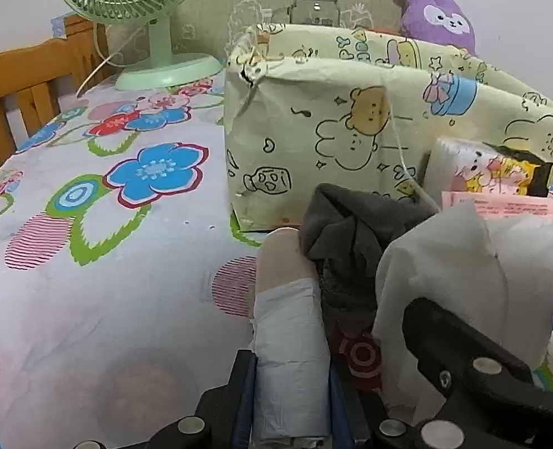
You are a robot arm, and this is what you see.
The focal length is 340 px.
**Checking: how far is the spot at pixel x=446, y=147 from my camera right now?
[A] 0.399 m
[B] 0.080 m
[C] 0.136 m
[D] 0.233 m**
[C] 0.136 m

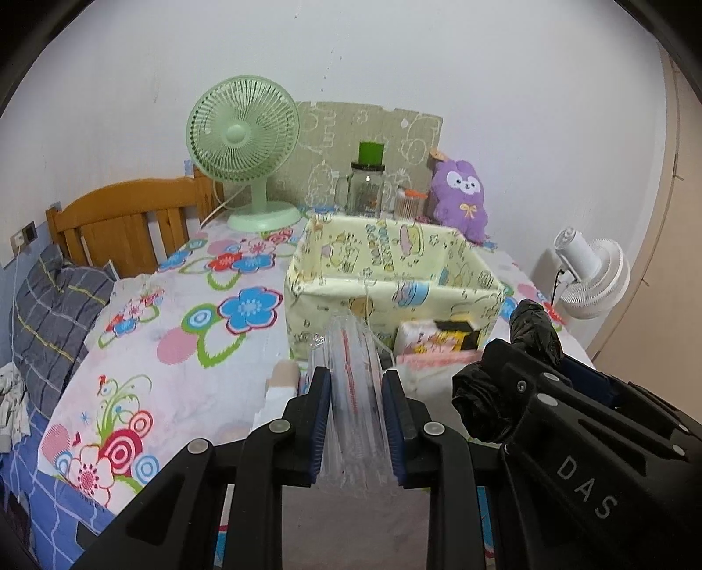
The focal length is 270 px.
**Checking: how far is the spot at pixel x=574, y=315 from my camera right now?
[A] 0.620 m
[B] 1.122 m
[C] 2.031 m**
[A] 0.620 m

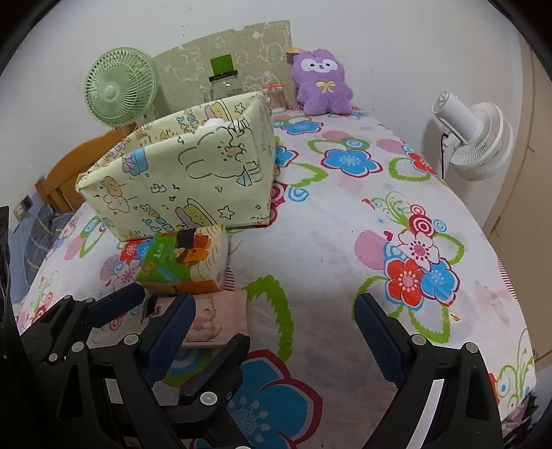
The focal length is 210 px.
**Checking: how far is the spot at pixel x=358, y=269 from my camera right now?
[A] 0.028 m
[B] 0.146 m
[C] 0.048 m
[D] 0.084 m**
[B] 0.146 m

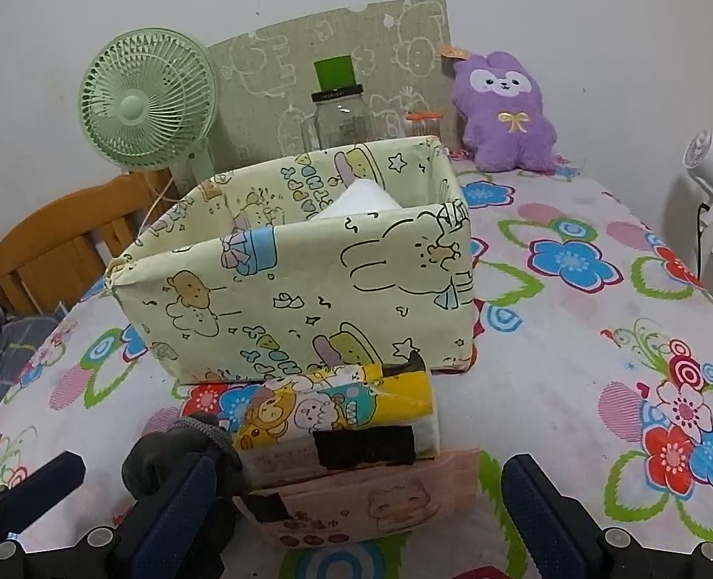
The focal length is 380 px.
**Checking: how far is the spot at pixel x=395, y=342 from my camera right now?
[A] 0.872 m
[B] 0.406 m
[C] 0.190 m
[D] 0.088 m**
[C] 0.190 m

